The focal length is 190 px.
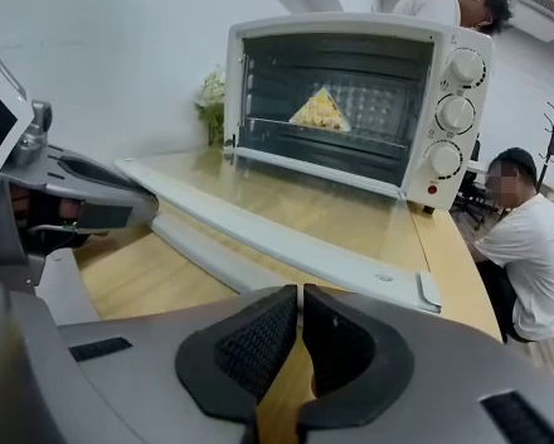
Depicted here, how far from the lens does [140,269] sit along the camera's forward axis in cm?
15.1

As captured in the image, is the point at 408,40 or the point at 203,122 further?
the point at 203,122

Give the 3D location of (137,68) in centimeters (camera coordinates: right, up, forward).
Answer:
(-30.3, 30.3, 27.7)

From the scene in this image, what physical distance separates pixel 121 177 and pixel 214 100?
374 mm

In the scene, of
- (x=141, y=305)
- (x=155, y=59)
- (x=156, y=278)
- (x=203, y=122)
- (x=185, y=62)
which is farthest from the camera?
(x=203, y=122)

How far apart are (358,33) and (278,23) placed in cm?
12.6

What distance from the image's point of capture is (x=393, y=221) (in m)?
0.223

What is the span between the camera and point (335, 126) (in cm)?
27.4

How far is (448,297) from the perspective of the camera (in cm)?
13.2

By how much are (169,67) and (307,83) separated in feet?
1.107

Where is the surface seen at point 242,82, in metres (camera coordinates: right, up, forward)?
(-0.071, 0.258, 0.300)

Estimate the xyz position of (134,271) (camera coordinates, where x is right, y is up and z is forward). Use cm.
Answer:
(-12.4, -4.6, 14.8)

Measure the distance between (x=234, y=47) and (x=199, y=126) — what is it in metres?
0.266

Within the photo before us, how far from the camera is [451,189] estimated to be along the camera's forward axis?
0.197 m

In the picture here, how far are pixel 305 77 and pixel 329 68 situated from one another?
0.145 feet

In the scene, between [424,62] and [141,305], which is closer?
[141,305]

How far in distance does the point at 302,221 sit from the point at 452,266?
0.181 meters

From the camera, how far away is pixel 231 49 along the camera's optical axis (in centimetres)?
25.9

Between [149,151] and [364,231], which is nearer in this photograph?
[364,231]

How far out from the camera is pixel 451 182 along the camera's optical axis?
0.191 metres

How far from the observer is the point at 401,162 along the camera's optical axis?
9.37 inches

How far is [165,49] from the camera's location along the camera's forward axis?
29.7 cm

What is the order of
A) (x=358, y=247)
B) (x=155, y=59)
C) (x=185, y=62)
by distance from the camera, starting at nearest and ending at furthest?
1. (x=358, y=247)
2. (x=155, y=59)
3. (x=185, y=62)
